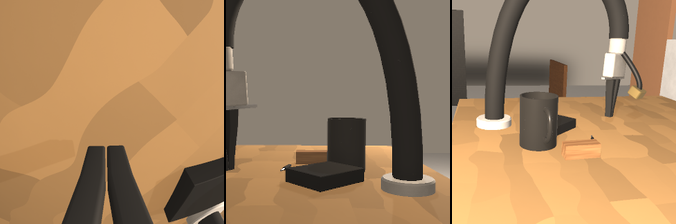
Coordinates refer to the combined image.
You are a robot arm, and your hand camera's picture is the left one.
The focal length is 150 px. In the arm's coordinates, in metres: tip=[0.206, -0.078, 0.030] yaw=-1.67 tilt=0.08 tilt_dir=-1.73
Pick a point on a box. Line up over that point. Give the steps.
Box: pixel (207, 185)
Going straight down, the gripper lands at: (103, 132)
Gap right in the picture ≈ 0.104 m
Gap up in the picture ≈ -0.063 m
Picture right, in the arm's axes = (cos(yaw), sin(yaw)) = (cos(-1.67), sin(-1.67)) = (-0.099, -0.995)
Picture up, in the arm's axes = (-sin(yaw), cos(yaw)) = (0.995, -0.099)
Move = gap right · picture right + gap up · picture up = 0.104 · (-0.099, -0.995) + (-0.063) · (0.995, -0.099) = (-0.073, -0.097) m
New position = tip + move = (0.206, -0.078) + (-0.073, -0.097) = (0.133, -0.175) m
Length of the move = √((-0.073)² + (-0.097)²) = 0.121 m
Lined up already (within 0.02 m)? 0.121 ≥ 0.02, so no
